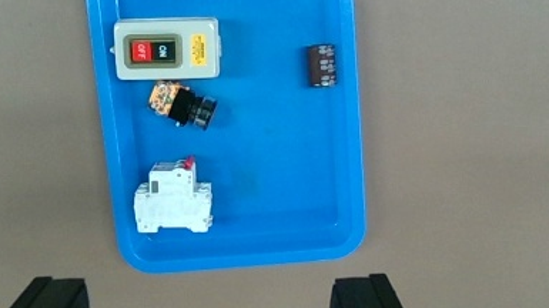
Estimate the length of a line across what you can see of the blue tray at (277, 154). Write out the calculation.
Actual size ≈ 26.6 cm
Edges: (101, 118), (358, 96)
Size in the image = sqrt((358 - 101)^2 + (118 - 96)^2) = 258 px
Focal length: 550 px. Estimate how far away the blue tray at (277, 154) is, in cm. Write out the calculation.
Depth = focal length * actual size / size in the image = 550 * 26.6 / 258 = 56.7 cm
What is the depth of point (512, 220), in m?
0.614
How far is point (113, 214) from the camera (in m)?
0.589
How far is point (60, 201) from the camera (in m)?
0.612
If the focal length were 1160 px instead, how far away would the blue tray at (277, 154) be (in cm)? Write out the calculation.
Depth = focal length * actual size / size in the image = 1160 * 26.6 / 258 = 119.6 cm
